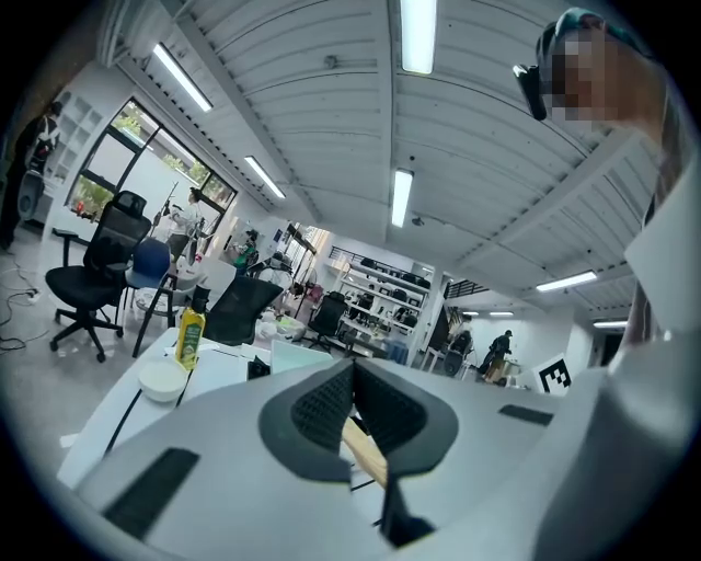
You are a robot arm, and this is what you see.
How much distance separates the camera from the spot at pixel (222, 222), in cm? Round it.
330 centimeters
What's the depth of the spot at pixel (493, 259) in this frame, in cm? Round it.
263 centimeters
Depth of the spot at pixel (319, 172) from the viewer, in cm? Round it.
254 centimeters
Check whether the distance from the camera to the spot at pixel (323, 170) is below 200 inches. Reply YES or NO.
YES
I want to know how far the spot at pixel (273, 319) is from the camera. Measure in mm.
2453 millimeters
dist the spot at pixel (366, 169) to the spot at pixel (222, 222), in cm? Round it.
350 centimeters
